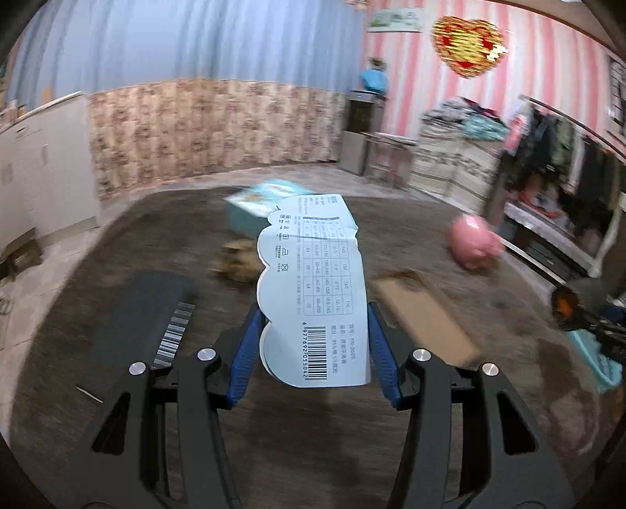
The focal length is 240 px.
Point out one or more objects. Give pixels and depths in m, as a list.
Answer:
- carpeted table (313, 439): 0.128 m
- black flat box (140, 321): 0.169 m
- pale blue cardboard tag (313, 282): 0.112 m

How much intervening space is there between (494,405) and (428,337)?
18.2 centimetres

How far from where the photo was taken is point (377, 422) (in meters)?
0.14

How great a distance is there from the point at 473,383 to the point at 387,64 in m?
3.27

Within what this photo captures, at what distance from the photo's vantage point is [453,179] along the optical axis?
176.0 centimetres

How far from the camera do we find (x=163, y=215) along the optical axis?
1.085 feet

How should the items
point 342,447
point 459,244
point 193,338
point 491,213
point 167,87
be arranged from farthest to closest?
point 491,213
point 167,87
point 459,244
point 193,338
point 342,447

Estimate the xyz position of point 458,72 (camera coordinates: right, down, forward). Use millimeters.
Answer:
(1502, -1859, 1633)

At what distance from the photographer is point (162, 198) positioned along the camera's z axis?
37.1 centimetres

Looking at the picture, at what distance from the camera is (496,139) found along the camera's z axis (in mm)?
1343

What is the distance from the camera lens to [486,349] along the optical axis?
19.8 cm

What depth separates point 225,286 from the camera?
241 millimetres

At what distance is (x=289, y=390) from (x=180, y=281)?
0.489ft

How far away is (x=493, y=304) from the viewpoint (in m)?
0.26

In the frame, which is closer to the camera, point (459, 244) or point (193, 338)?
point (193, 338)

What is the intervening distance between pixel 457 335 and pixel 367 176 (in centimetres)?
270.8

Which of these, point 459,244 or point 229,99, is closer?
point 459,244

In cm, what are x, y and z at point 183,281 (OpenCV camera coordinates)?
(-12.9, 2.8, 21.8)
